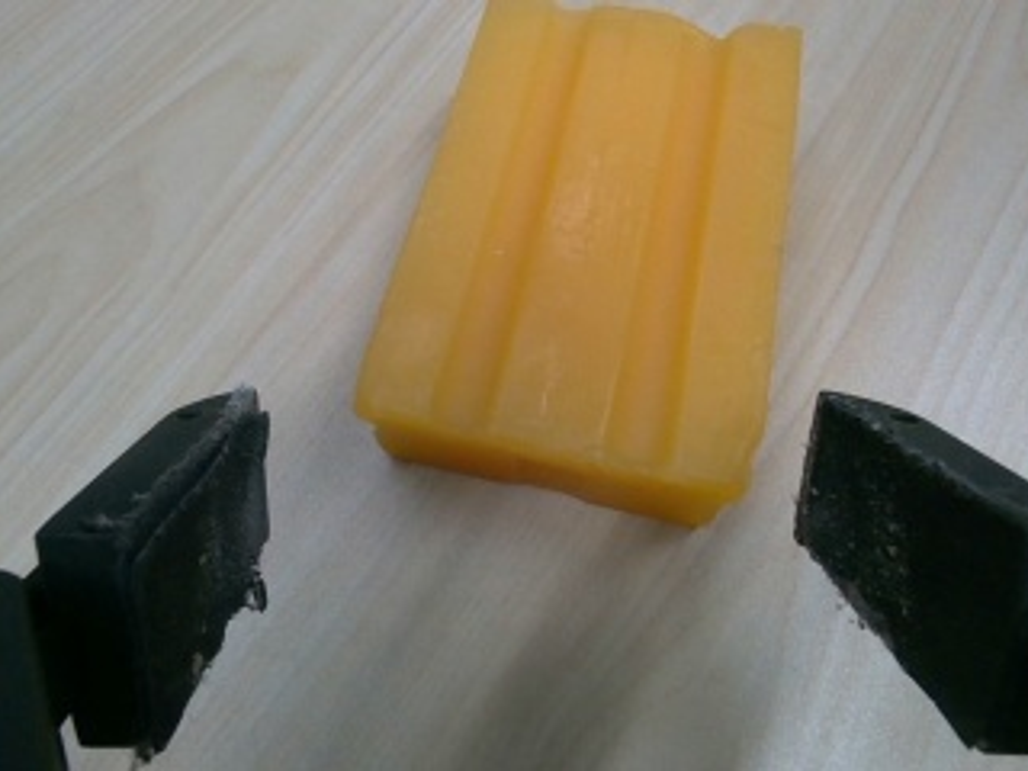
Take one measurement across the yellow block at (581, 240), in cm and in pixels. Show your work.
Real size ≈ 6.9 cm
Edge pixels: (418, 202), (774, 285)
Size in pixels = √((774 - 418)² + (285 - 202)²) = 366 px
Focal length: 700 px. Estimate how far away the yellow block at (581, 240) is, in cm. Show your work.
Depth = focal length · real size / size in pixels = 700 · 6.9 / 366 = 13.2 cm
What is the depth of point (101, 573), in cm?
6.3
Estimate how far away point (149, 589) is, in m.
0.066
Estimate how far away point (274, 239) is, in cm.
17.5
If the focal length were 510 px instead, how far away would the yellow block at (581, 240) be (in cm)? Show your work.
Depth = focal length · real size / size in pixels = 510 · 6.9 / 366 = 9.6 cm
